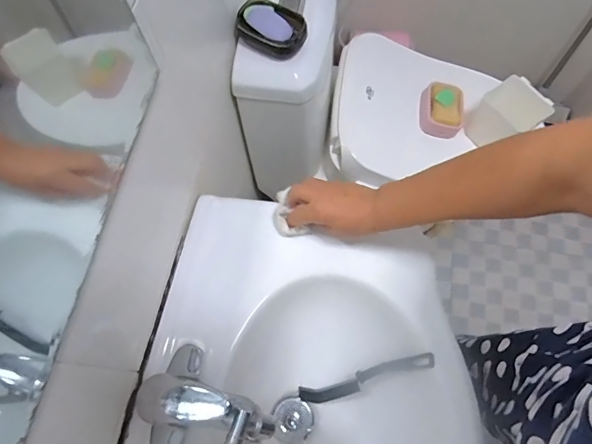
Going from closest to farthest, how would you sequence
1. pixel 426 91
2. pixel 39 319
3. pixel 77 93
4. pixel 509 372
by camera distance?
1. pixel 509 372
2. pixel 39 319
3. pixel 426 91
4. pixel 77 93

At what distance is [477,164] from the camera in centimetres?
38.0

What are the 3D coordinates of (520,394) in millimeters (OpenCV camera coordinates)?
(287, 221, 516)

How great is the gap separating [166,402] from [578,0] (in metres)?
1.570

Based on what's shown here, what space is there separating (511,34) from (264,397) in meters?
1.451

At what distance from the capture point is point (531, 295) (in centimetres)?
123.9

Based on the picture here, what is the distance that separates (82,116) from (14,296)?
0.597 metres

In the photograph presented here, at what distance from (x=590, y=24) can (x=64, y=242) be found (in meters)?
1.589

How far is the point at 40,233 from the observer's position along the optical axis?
23.94 inches

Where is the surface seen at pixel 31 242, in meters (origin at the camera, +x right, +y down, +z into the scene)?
(-0.398, 0.031, 0.609)

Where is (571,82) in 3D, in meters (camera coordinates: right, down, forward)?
(0.983, -0.499, 1.441)

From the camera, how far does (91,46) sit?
1.063 metres

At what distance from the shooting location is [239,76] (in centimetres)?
69.2

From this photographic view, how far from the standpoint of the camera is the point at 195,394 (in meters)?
0.408

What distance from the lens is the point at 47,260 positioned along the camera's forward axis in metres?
0.620

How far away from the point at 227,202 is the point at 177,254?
0.107 m

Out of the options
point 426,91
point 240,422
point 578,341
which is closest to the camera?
point 240,422

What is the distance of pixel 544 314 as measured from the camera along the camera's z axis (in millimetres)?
1253

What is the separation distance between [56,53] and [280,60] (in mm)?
656

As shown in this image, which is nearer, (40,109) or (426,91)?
(426,91)

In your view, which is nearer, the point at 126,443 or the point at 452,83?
the point at 126,443

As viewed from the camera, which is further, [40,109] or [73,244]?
[40,109]

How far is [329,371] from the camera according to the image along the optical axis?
57.6cm
